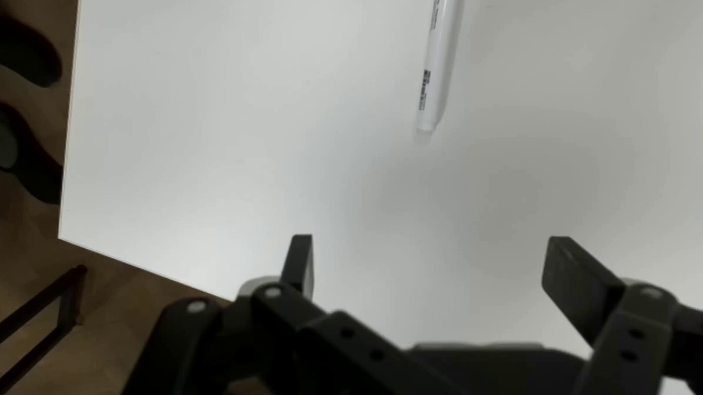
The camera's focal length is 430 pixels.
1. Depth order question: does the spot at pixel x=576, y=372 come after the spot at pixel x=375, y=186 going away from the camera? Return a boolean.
false
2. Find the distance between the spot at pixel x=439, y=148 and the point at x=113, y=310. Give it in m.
1.40
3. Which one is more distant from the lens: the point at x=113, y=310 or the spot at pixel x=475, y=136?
point at x=113, y=310
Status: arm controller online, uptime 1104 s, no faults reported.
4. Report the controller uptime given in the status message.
The controller uptime is 1104 s.
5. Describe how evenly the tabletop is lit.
The tabletop is lit softly, with a brighter patch toward the left and dimmer grey areas elsewhere.
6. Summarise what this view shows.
A black two-jawed gripper is open over a white tabletop, with a white pen-like object lying near the top edge of the view. Beyond the table's edge on the left there is a brown floor, with what look like dark shoes and a dark metal frame.
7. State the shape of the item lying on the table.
It is long, thin and roughly cylindrical, like a pen.
